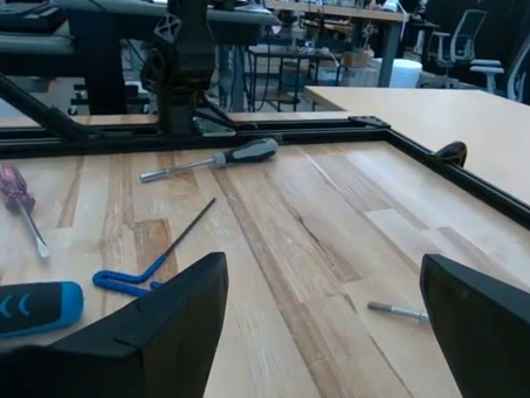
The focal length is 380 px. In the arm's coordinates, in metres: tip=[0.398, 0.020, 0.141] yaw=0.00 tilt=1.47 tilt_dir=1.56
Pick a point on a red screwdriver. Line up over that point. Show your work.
Red screwdriver: pixel (18, 198)
Where the gripper would land: below the image
Gap right in the image ≈ -0.289 m
Gap up in the image ≈ 0.267 m
Image right, in the arm's axes = (cos(yaw), sin(yaw)) = (cos(0.00), sin(0.00)) = (1.000, 0.000)
Image up, in the arm's axes = (-sin(yaw), cos(yaw)) = (0.000, 1.000)
Move = gap right × image right + gap up × image up = -0.289 × (1.000, 0.000) + 0.267 × (0.000, 1.000) = (-0.289, 0.267) m
New position = tip + move = (0.398, 0.020) + (-0.289, 0.267) = (0.109, 0.287) m
Length of the move = √((-0.289)² + 0.267²) = 0.393 m
Already lined up (within 0.02 m)? 0.393 ≥ 0.02, so no
